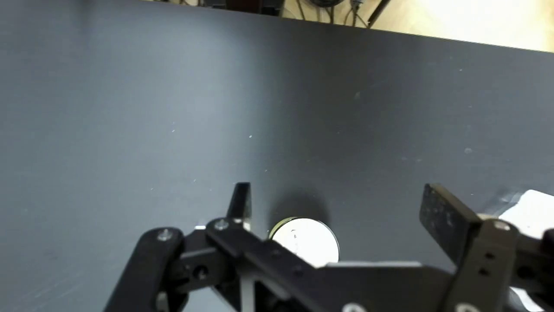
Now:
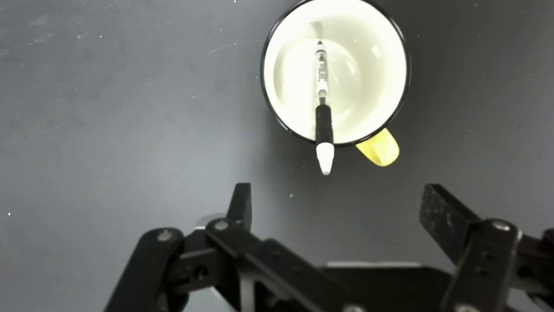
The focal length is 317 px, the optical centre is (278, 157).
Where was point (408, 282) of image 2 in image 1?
on the gripper
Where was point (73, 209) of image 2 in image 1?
out of view
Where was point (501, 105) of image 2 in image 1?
[400, 228]
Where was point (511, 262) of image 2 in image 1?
on the gripper
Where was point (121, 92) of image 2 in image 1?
hidden
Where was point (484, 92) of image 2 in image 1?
[389, 223]
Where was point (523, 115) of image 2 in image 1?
[414, 231]
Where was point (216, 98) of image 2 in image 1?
hidden
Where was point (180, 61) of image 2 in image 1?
hidden
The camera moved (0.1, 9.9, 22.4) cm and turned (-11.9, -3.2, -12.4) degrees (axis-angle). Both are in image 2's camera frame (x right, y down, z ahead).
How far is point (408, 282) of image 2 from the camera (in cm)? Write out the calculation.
In image 1: it moves with the camera, so can't triangulate
Depth ~ 8.9 cm
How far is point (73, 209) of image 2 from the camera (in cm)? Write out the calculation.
In image 1: out of view, so can't triangulate
Depth ~ 29.3 cm
